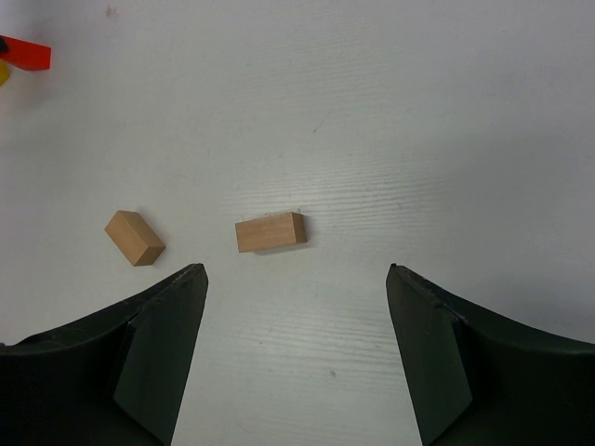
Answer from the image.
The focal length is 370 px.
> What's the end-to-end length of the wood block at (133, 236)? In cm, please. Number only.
5.5
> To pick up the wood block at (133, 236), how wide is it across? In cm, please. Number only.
3.3
